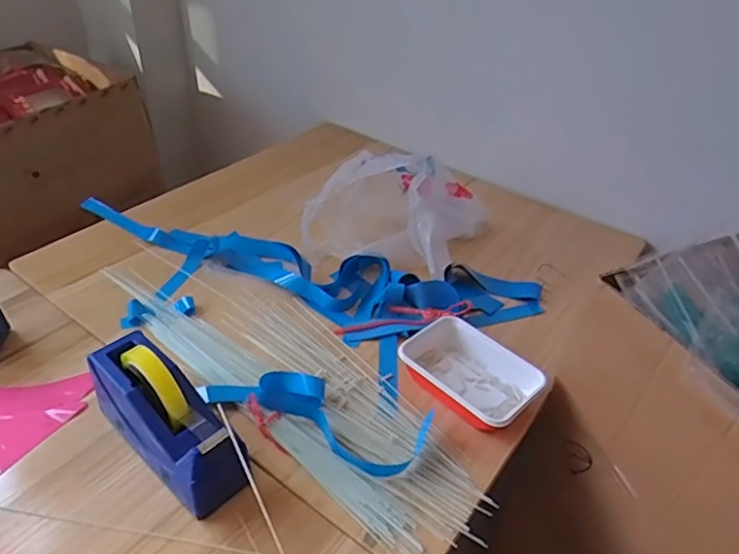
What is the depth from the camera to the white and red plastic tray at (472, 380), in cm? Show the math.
Opposite edges: (418, 331), (524, 409)
Actual size across the view ≈ 16.9 cm
Size in pixels = √((524 − 418)² + (409 − 331)²) = 132 px
Focal length ≈ 570 px
Depth = focal length × actual size / size in pixels = 570 × 16.9 / 132 = 73.0 cm
